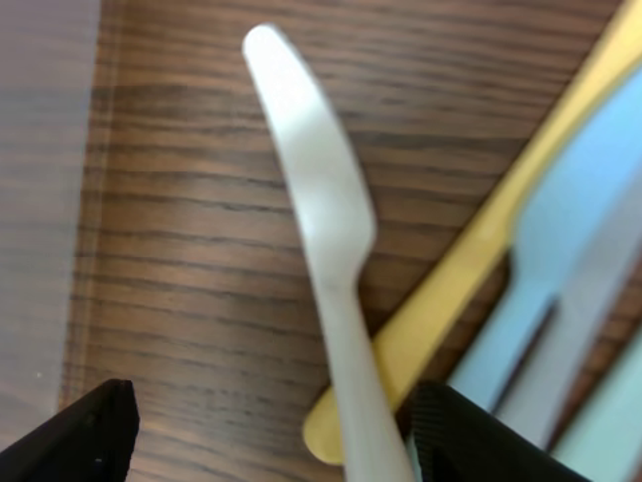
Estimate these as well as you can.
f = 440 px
remaining fingertip advance to the yellow knife at <411, 336>? Tell me briefly.
=> 4.2cm in the pointing direction.
Which direction and how far sideways to align the fingertips with the yellow knife at <411, 336>? Tell me briefly.
=> Maybe 4.5cm right.
